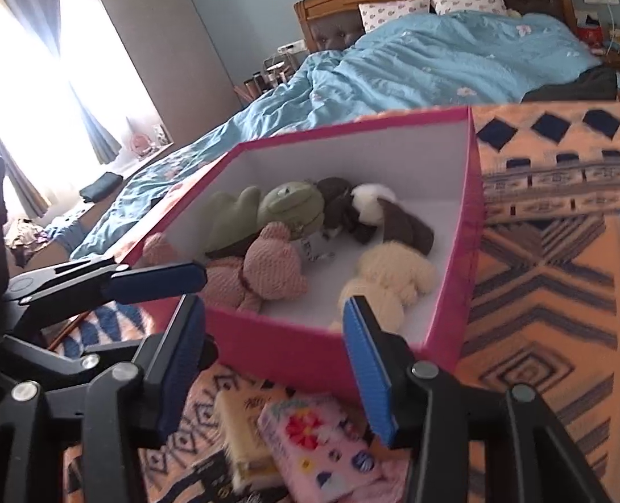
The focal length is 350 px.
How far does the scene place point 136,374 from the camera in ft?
0.24

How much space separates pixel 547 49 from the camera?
2.963ft

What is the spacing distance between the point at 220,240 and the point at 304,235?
0.291ft

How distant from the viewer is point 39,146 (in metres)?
1.82

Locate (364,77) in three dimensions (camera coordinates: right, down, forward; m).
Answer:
(0.208, -0.618, 1.134)

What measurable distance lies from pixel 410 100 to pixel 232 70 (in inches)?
94.14

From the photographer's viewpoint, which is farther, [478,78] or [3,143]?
[3,143]

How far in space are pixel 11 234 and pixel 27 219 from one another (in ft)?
0.65

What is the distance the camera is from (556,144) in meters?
0.34

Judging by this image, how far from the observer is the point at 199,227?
384 mm

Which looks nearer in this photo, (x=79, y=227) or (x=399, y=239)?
(x=399, y=239)

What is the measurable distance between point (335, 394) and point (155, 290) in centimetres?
13.9

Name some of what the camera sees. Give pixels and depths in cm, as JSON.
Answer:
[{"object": "pink floral packet", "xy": [314, 452], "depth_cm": 17.7}]

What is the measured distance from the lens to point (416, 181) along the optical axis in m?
0.36

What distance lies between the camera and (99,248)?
98.2 centimetres

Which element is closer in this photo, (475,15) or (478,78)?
(478,78)

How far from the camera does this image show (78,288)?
16.1cm

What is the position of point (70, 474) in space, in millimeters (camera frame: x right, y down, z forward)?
(-226, 234, 234)
